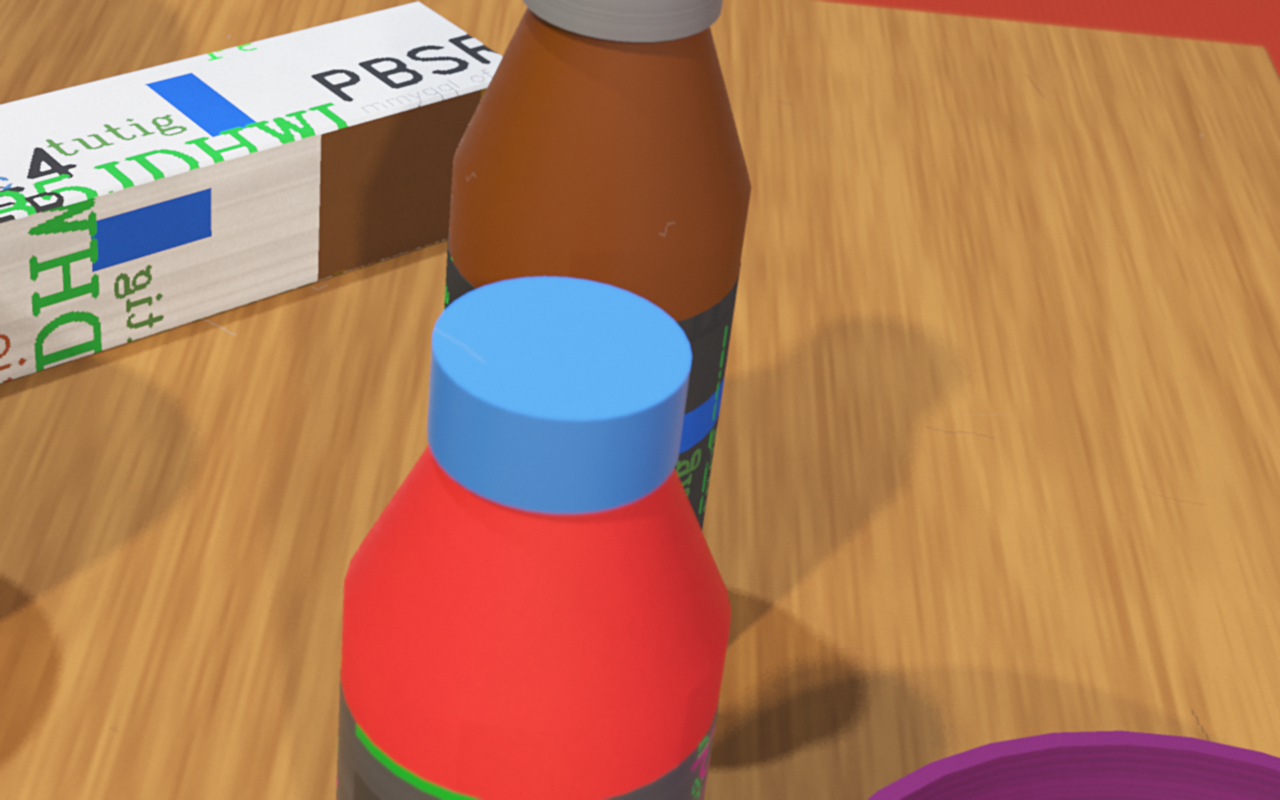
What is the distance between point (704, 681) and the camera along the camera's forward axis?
0.27 metres

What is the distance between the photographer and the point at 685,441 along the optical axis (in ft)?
1.18

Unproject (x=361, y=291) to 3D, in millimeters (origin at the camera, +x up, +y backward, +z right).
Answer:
(24, -496, -61)

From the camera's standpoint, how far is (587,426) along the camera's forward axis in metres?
0.25

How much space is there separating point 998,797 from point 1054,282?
0.22m

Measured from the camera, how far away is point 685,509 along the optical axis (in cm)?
27.3

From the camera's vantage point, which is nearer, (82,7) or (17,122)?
(17,122)

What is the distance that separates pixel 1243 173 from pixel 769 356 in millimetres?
166

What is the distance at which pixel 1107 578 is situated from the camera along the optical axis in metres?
0.44

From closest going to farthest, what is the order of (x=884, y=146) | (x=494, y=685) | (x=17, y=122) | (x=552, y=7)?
(x=494, y=685) < (x=552, y=7) < (x=17, y=122) < (x=884, y=146)

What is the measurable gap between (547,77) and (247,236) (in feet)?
0.54

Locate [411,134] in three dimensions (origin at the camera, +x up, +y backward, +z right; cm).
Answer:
(5.8, -49.3, -5.0)

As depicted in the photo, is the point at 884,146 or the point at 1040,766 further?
the point at 884,146

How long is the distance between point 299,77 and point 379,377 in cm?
7.3

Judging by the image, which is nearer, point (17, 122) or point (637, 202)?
point (637, 202)

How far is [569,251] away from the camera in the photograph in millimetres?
332

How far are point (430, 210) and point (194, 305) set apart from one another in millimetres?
61

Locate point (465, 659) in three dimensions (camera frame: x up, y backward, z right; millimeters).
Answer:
(-30, -262, -20)

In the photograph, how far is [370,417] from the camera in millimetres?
457

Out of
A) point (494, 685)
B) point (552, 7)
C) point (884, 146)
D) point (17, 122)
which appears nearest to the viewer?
point (494, 685)

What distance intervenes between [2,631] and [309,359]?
3.99 inches

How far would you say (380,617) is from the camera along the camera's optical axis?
0.27 meters

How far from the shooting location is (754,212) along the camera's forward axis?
54.2 cm
